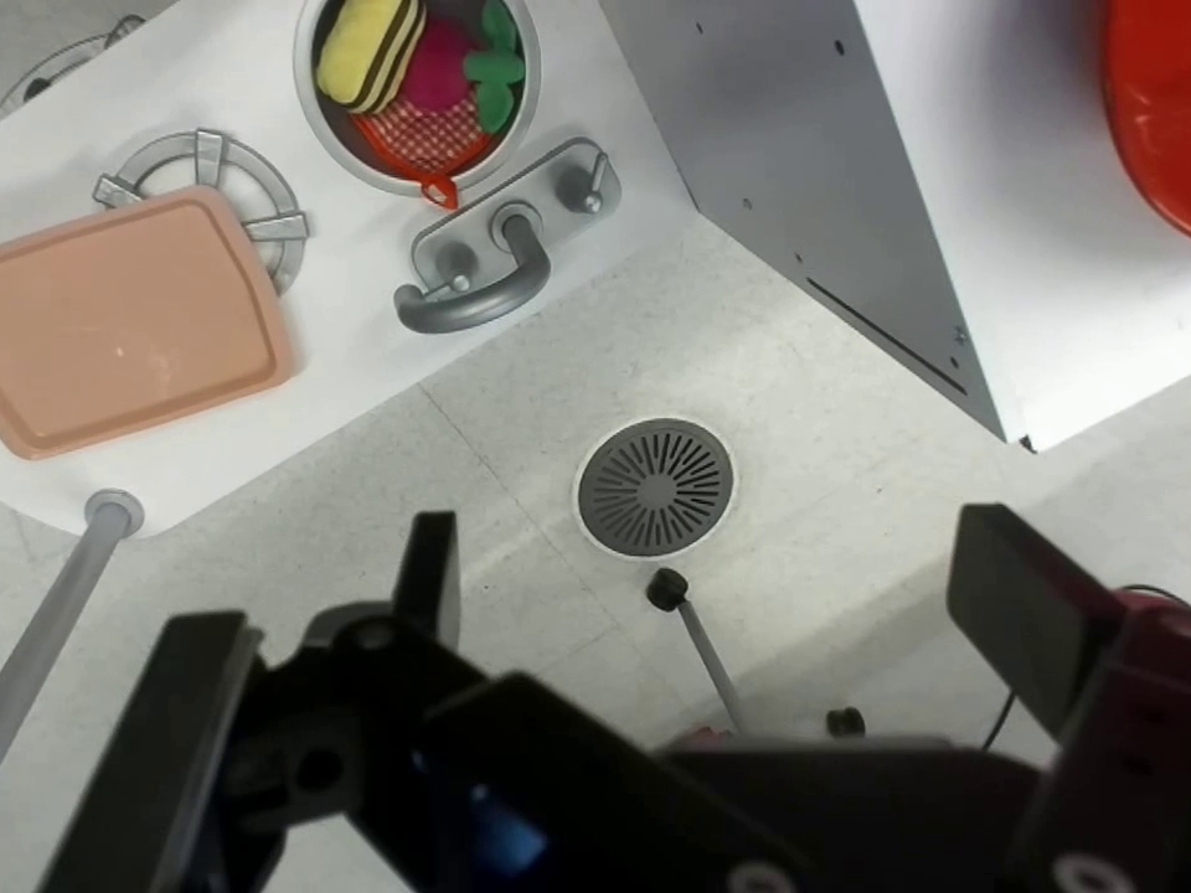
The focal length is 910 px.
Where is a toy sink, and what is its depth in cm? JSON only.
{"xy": [305, 92], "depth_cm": 60.3}
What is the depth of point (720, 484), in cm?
126.3
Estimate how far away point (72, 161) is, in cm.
60.7
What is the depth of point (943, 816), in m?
0.088
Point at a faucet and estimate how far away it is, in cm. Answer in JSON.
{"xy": [485, 304], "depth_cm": 51.9}
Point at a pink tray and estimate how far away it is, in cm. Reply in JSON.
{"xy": [107, 324], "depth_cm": 63.0}
